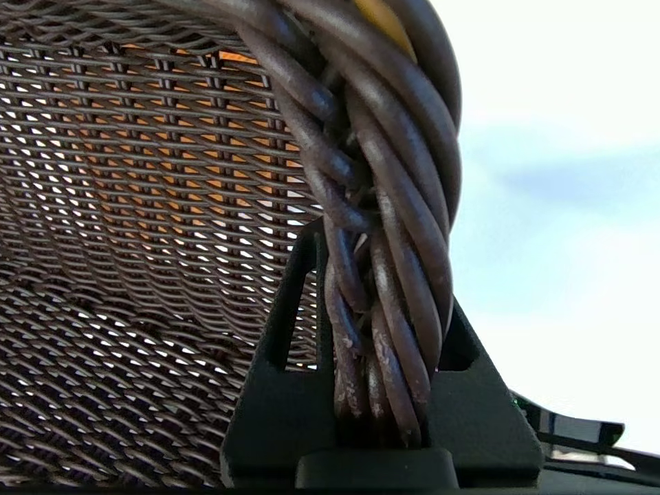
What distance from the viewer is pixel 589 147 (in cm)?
30.1

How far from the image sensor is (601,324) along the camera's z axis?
32.7 cm

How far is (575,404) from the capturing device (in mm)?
353

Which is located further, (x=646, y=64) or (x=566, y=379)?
(x=566, y=379)

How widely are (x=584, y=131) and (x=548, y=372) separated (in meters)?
0.185

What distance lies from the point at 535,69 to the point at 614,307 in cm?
17.5

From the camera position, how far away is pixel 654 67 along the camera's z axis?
0.889ft

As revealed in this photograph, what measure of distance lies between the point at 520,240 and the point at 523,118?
0.294 ft

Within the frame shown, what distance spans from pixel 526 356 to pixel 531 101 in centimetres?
19.8

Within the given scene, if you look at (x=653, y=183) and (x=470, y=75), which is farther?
(x=470, y=75)

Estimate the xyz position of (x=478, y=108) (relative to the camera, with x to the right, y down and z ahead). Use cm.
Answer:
(10.9, -10.3, 33.3)

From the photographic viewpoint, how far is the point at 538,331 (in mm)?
354

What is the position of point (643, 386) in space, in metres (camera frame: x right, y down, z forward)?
(0.223, 0.099, 0.322)

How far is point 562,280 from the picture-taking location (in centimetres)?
33.4

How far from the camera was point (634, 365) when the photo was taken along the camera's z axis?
1.058 ft

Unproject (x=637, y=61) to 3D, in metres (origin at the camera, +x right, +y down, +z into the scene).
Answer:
(0.185, -0.112, 0.275)

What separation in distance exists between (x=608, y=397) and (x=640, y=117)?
20.2 centimetres

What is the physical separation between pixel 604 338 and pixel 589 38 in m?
0.206

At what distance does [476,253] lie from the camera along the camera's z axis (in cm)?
36.4

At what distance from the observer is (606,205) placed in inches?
12.02

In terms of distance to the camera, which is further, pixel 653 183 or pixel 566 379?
pixel 566 379
